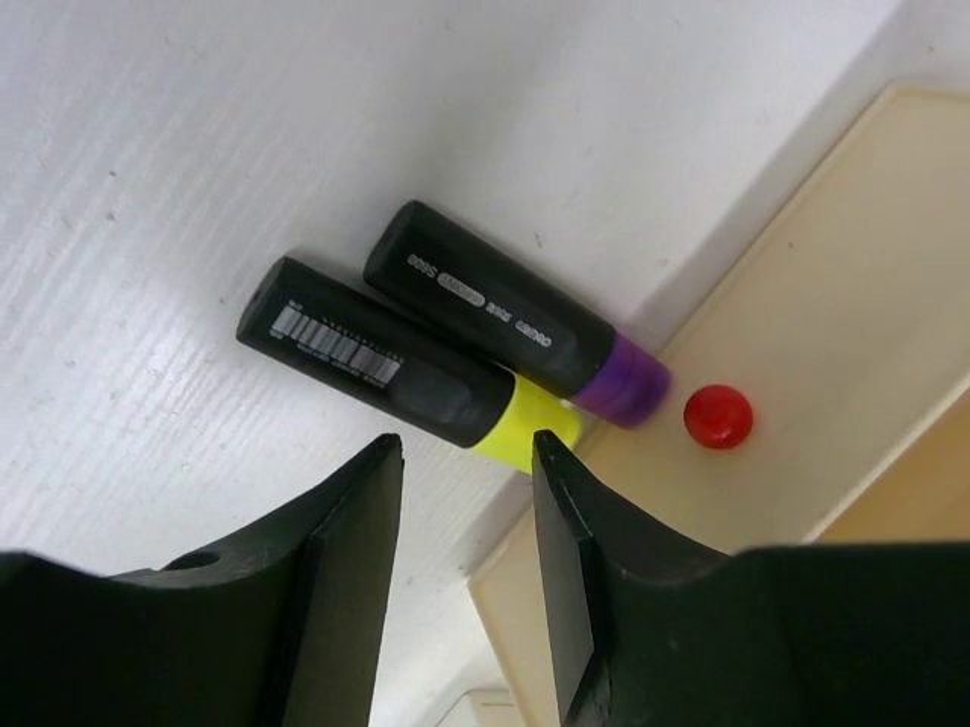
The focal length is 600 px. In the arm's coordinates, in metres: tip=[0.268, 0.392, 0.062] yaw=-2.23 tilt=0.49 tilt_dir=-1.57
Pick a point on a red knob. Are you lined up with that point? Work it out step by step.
Red knob: pixel (719, 417)
Going straight down, the gripper lands at: (443, 407)
Error right in the image ≈ 0.074 m
Error up in the image ≈ -0.009 m
Image right, in the arm's axes = (cos(yaw), sin(yaw)) = (cos(-2.23), sin(-2.23)) = (-0.612, -0.790)
Image up, in the arm's axes = (-sin(yaw), cos(yaw)) = (0.790, -0.612)
Move = error right × image right + error up × image up = 0.074 × (-0.612, -0.790) + (-0.009) × (0.790, -0.612) = (-0.052, -0.053) m
Target = tip + move = (0.268, 0.392) + (-0.052, -0.053) = (0.216, 0.339) m
Distance to move = √((-0.052)² + (-0.053)²) = 0.074 m
Lined up (within 0.02 m)? 0.074 ≥ 0.02, so no
